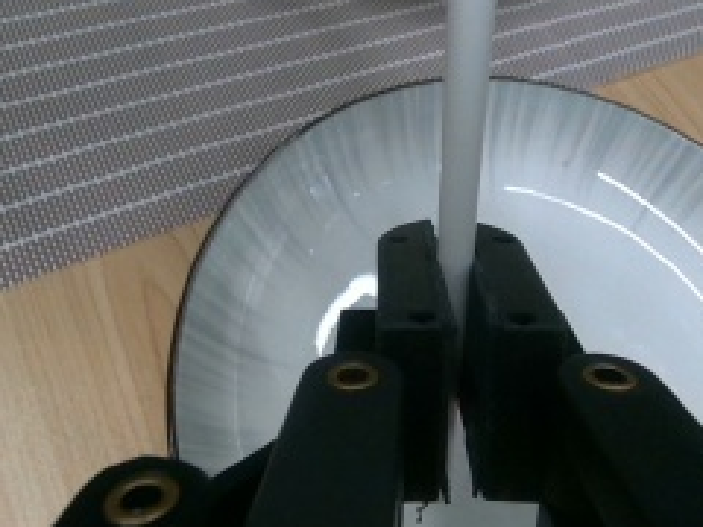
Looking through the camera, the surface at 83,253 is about 7 inches away.
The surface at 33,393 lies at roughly 6 inches from the camera.
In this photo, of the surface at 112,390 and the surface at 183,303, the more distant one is the surface at 112,390.
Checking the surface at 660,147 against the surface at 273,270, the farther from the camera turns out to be the surface at 660,147.
